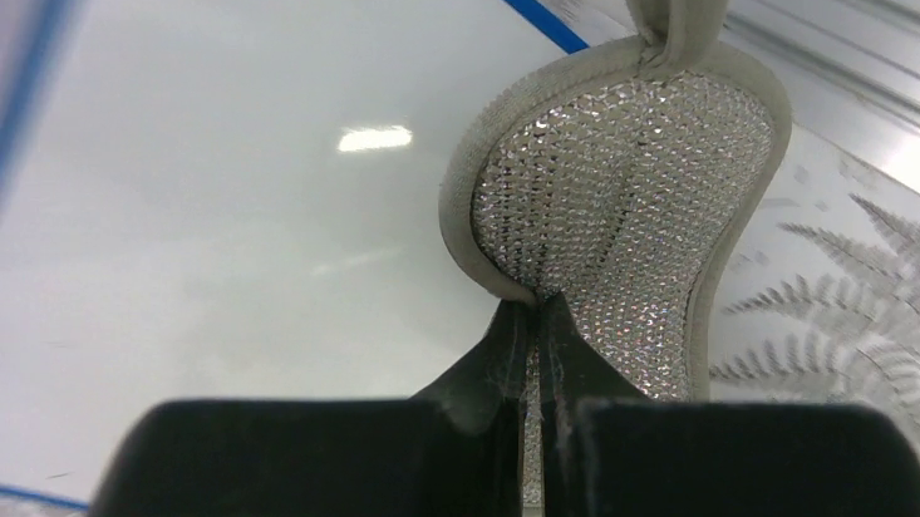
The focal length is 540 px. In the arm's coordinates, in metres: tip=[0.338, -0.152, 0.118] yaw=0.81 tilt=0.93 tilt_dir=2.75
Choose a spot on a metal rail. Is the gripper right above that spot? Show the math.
Metal rail: at (904, 69)
Going straight down, the gripper lands at: (643, 271)
Error right in the picture ~ 0.102 m
Error up in the picture ~ 0.083 m
Picture right, in the arm's axes = (cos(yaw), sin(yaw)) = (cos(0.81), sin(0.81)) = (0.689, 0.724)
Picture up, in the arm's axes = (-sin(yaw), cos(yaw)) = (-0.724, 0.689)
Move = error right * picture right + error up * picture up = 0.102 * (0.689, 0.724) + 0.083 * (-0.724, 0.689) = (0.010, 0.131) m
New position = tip + move = (0.338, -0.152) + (0.010, 0.131) = (0.348, -0.021) m
Length of the move = sqrt(0.010**2 + 0.131**2) = 0.131 m
Lined up (within 0.02 m)? 0.131 >= 0.02, so no
